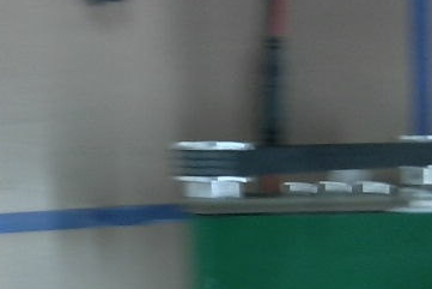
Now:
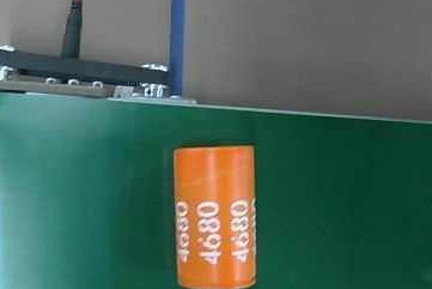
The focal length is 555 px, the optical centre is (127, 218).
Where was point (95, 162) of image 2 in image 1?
out of view
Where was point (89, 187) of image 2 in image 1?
out of view
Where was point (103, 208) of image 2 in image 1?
out of view
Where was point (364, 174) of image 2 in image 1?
out of view
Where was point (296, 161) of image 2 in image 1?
out of view
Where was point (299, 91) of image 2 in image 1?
out of view
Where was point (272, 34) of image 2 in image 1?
out of view
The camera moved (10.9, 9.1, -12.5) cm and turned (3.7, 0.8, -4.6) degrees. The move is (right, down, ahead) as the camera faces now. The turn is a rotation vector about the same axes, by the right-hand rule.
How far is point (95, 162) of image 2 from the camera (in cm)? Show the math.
Same point in image 1: out of view, so can't triangulate
Depth ≈ 33.9 cm
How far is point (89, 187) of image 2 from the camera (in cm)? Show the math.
Same point in image 1: out of view, so can't triangulate
Depth ≈ 34.0 cm
